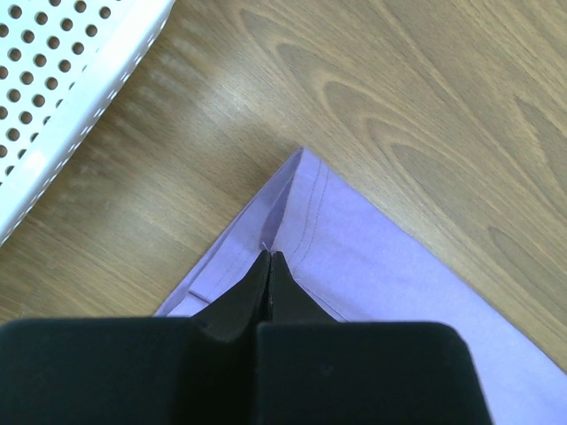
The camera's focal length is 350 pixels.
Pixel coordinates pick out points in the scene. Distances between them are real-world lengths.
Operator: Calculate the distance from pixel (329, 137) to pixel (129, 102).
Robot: 11.9cm
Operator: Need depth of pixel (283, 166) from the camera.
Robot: 21.5cm
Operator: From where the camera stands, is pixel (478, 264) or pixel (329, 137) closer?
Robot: pixel (329, 137)
